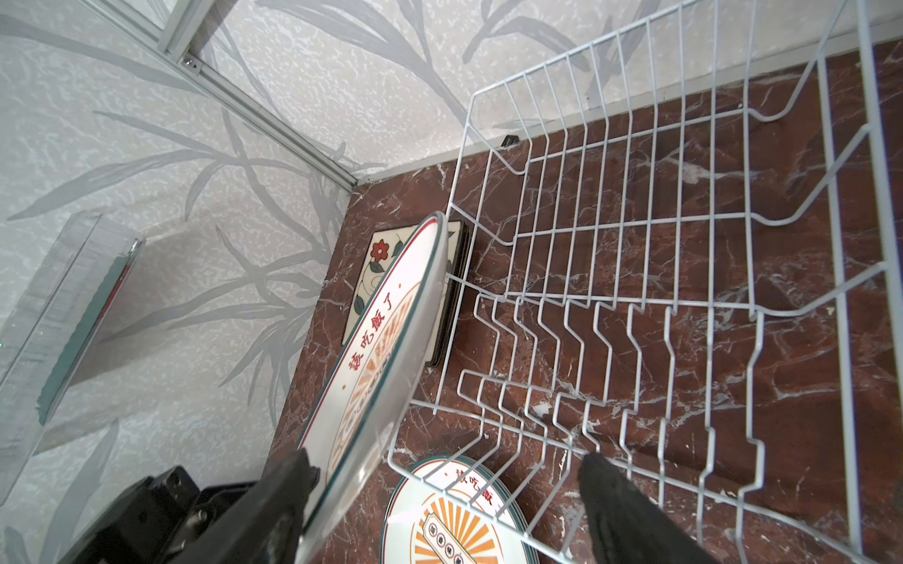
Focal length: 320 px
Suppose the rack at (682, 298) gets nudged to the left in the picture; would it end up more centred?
Yes.
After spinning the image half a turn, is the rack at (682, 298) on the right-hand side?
No.
